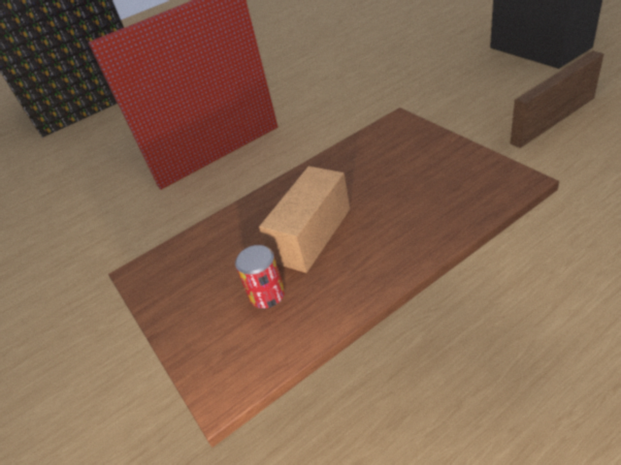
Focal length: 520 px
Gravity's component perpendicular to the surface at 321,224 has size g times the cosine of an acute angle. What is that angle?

Approx. 90 deg.

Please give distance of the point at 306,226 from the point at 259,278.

Approx. 0.145 m.

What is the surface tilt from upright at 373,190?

Approx. 90 deg.

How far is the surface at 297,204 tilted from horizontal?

Approx. 0 deg.

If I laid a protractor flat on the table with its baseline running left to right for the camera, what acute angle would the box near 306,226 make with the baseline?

Approx. 61 deg.

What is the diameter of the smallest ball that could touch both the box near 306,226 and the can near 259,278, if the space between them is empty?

Approx. 0.043 m.

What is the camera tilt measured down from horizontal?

Approx. 42 deg.

